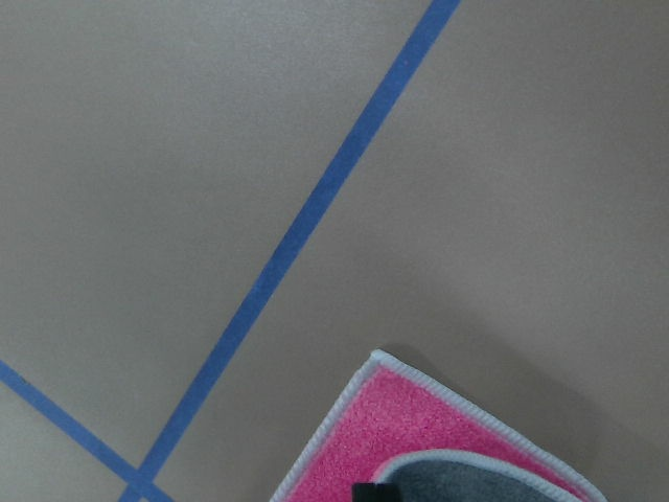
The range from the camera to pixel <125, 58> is 23.4 cm.
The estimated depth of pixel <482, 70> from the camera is 19.9 cm.
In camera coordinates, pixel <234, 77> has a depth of 22.3 cm.
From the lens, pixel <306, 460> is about 23.0 cm away.
